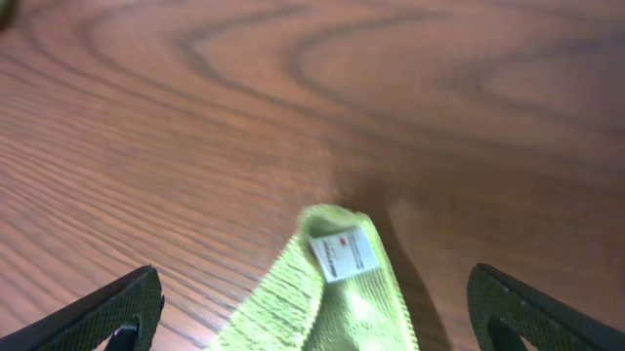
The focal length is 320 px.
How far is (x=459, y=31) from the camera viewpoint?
18.7 centimetres

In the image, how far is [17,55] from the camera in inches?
11.78

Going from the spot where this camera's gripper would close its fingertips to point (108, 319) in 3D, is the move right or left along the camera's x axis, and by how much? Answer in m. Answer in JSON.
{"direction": "left", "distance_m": 0.046}

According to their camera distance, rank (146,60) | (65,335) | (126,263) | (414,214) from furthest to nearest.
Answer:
(146,60) → (126,263) → (414,214) → (65,335)

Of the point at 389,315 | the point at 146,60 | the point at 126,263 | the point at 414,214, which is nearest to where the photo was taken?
the point at 389,315

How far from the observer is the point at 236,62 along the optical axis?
0.23 metres

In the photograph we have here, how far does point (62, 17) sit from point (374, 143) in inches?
12.66

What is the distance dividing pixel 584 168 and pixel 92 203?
0.30 meters

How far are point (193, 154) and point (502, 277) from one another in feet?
0.63

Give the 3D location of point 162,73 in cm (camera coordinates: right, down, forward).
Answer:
(-11.3, -7.8, 24.3)

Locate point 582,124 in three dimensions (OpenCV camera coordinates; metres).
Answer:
(0.137, -0.025, 0.158)

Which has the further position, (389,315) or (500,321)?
(389,315)

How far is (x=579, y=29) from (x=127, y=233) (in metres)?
0.30

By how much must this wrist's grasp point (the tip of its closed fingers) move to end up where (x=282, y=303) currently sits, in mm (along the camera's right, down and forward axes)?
(-12, 24, 49)

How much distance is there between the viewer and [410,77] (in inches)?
7.42

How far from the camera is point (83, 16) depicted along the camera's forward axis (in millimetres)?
288

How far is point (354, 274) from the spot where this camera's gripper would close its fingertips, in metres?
0.06

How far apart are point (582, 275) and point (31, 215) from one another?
35.3cm

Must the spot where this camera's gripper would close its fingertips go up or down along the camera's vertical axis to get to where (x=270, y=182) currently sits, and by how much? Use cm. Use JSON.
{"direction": "up", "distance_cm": 2.9}

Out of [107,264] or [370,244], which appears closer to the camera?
[370,244]

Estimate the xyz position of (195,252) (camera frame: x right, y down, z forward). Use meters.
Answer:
(-0.071, 0.049, 0.197)

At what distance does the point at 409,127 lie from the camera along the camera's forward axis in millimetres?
181

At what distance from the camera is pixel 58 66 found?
279 mm

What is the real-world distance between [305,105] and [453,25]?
101 millimetres

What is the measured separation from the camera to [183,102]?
23.0 cm

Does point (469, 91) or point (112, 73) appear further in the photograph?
point (112, 73)

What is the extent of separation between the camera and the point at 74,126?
10.03 inches
